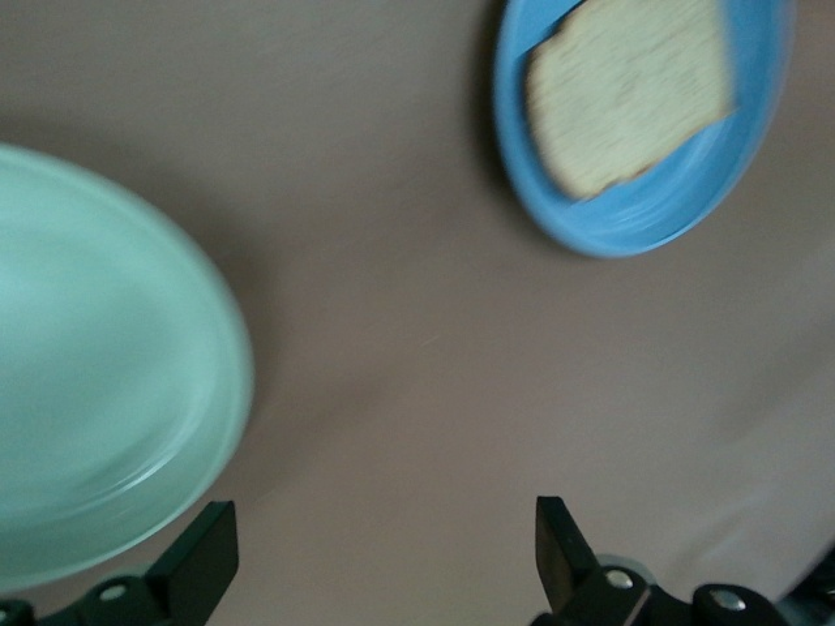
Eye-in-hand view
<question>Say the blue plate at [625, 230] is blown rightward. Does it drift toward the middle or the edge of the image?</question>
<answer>The edge.</answer>
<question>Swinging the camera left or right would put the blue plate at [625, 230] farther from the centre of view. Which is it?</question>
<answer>Left.</answer>
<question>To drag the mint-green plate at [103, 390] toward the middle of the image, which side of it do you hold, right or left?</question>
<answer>Right.</answer>
